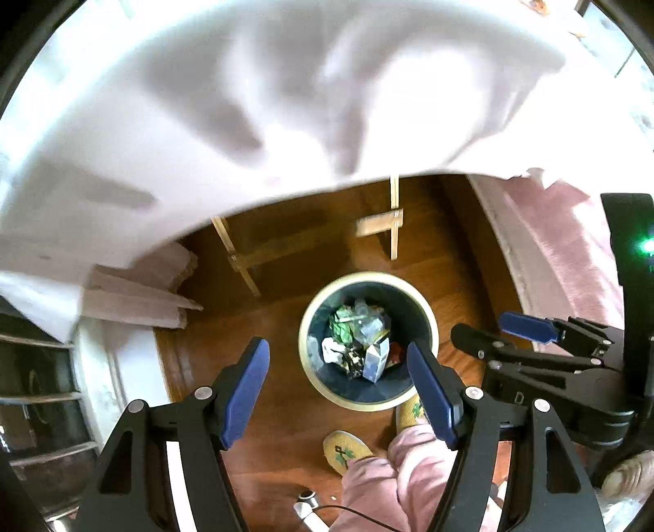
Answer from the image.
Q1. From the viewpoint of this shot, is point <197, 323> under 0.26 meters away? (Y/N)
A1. N

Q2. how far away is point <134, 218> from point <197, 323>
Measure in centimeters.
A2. Just about 60.1 centimeters.

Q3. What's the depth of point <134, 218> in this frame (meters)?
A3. 0.123 meters from the camera.

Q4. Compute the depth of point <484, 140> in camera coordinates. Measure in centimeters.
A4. Approximately 13.9 centimeters.

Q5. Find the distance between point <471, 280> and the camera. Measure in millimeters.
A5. I'd estimate 664 millimeters.

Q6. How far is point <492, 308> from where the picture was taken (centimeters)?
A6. I'd say 59.1 centimeters.

